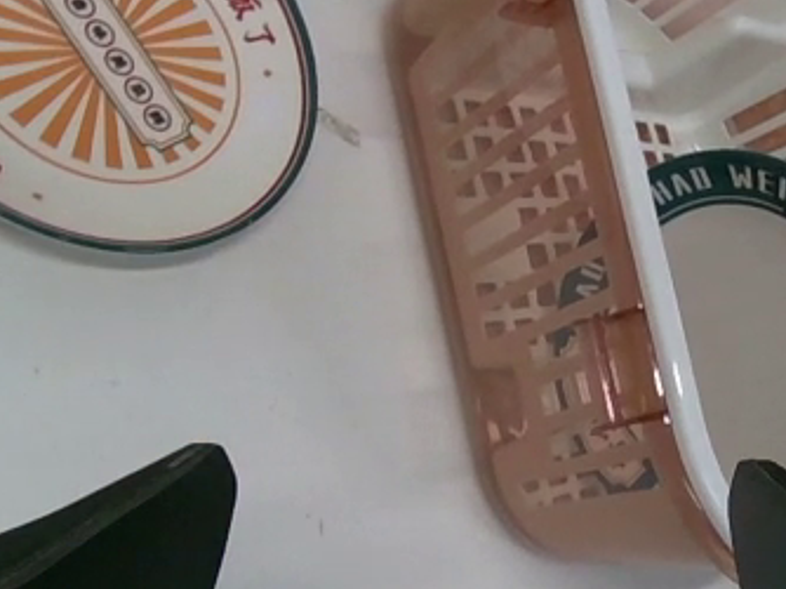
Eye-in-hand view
To bring the tool in line with the plate at column 67, row 27, nudge it left.
The approach-axis offset between the TCP and the plate at column 67, row 27 is 278 mm.
